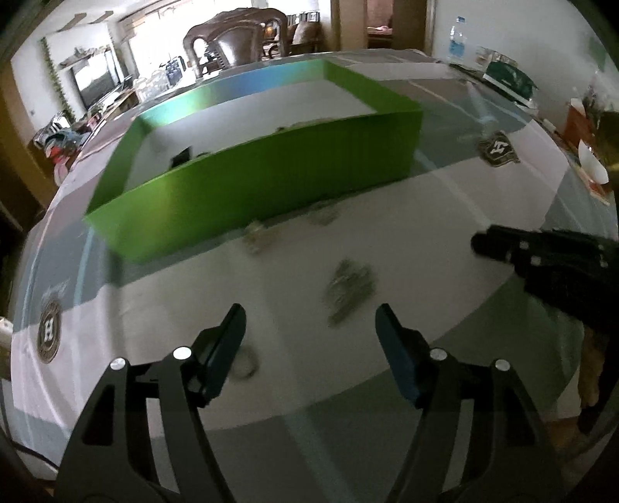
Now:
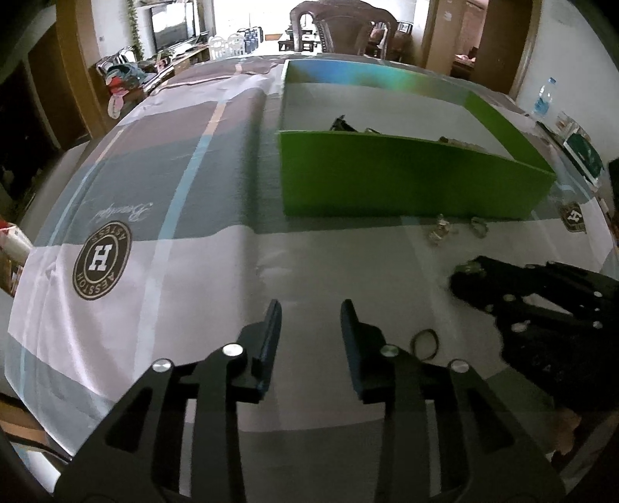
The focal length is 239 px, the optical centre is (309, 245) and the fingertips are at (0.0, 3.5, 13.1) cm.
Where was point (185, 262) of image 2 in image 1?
[85, 320]
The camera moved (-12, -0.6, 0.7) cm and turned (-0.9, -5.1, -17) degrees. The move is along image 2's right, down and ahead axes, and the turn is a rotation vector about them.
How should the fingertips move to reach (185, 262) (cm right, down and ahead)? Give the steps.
Same point in image 1: (85, 320)
Lens distortion: too large to triangulate
Depth by eye: about 15.2 cm
Right of the camera: about -8.7 cm
Down from the camera: about 1.2 cm
From the fingertips = (right, down, depth) - fingertips = (-8.7, 1.2, 15.2) - (0.0, 3.5, 13.1) = (-8.7, -2.3, 2.1) cm
Between the fingers? no
